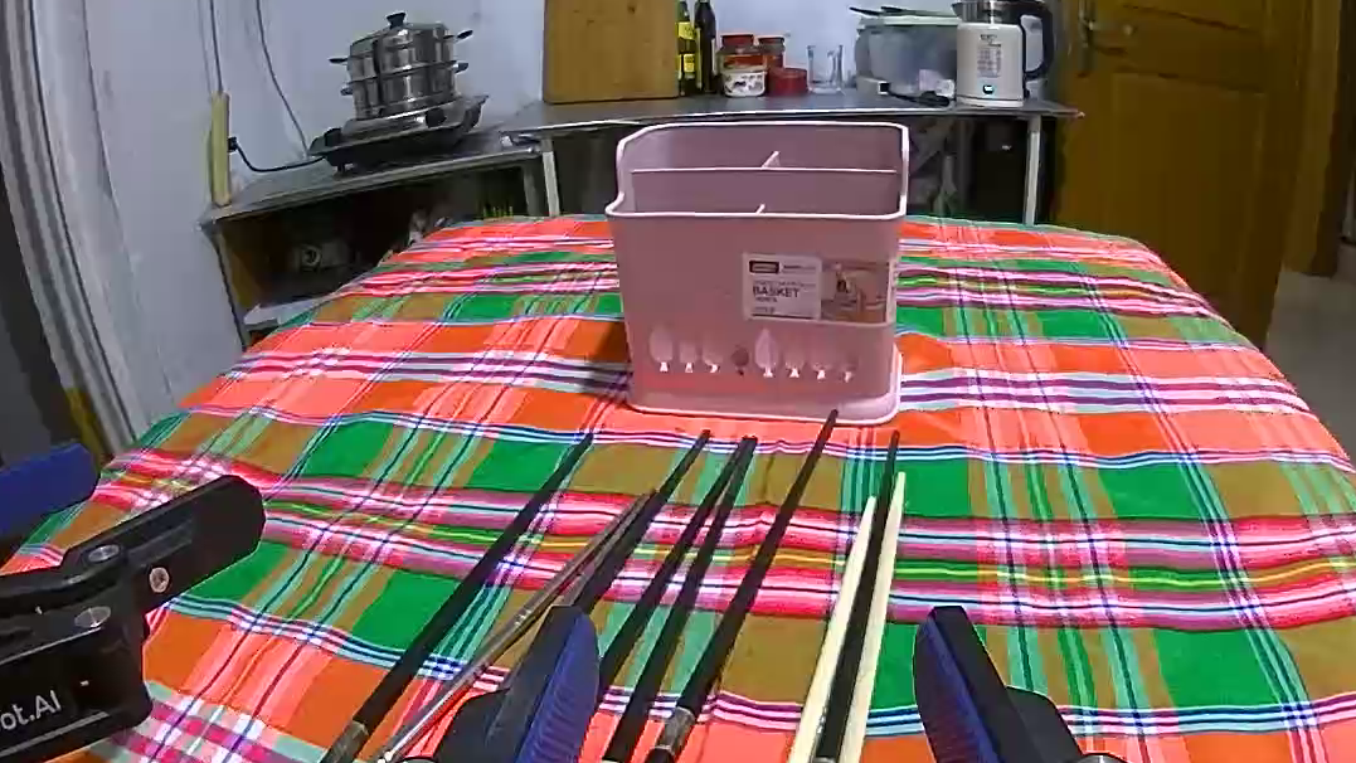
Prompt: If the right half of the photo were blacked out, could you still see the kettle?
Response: no

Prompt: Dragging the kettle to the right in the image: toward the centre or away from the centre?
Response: away from the centre

